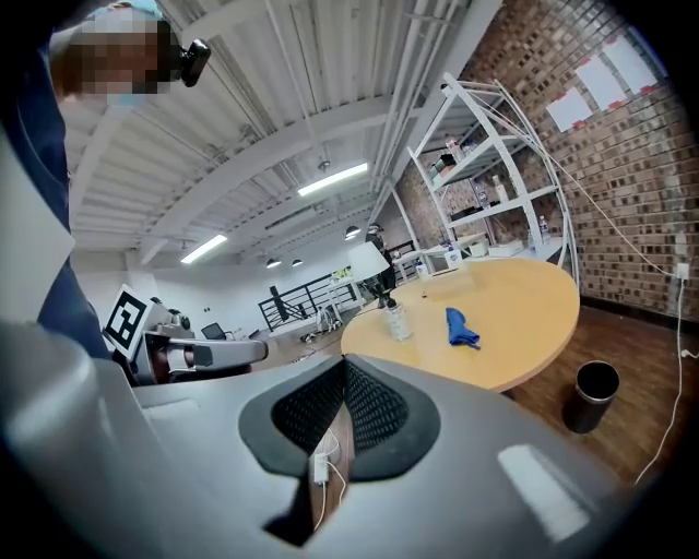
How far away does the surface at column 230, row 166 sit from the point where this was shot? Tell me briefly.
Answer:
It's roughly 5.5 feet from the lens.
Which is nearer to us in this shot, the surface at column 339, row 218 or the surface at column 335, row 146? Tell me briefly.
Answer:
The surface at column 335, row 146 is closer to the camera.
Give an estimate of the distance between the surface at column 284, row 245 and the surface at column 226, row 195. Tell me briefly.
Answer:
It's about 8.7 feet.
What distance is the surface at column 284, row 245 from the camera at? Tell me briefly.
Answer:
Estimated at 16.3 feet.
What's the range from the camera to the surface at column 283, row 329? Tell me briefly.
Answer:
It's 12.6 feet away.
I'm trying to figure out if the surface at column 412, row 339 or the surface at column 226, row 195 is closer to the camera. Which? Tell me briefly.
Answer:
It's the surface at column 412, row 339.
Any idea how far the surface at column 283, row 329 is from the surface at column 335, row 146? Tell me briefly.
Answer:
They're about 13.3 feet apart.
